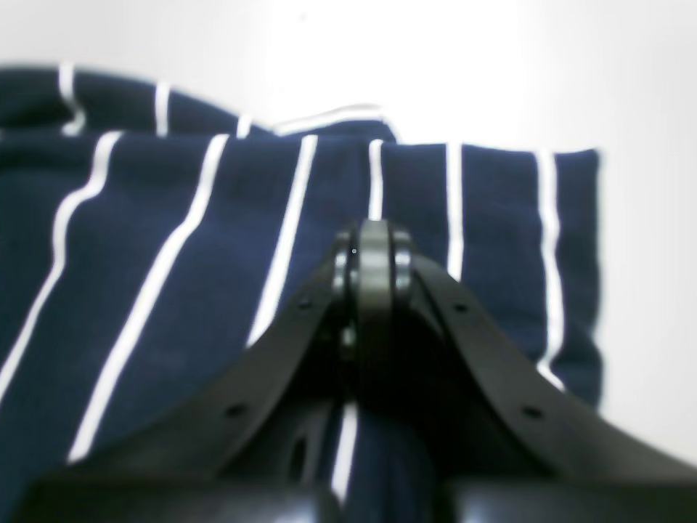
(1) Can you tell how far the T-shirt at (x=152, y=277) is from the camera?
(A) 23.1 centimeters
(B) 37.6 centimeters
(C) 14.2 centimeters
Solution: C
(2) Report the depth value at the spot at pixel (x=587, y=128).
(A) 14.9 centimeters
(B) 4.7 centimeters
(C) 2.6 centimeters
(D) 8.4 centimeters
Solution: A
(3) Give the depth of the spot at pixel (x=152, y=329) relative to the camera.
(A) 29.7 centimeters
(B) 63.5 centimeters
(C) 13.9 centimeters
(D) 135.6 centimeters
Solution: C
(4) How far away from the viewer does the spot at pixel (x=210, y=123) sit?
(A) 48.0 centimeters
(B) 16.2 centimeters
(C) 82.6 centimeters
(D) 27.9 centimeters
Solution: B
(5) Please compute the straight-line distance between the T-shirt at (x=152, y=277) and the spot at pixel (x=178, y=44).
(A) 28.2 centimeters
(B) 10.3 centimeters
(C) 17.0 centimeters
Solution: B
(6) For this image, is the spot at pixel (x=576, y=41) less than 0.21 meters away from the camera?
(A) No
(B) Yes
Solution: B
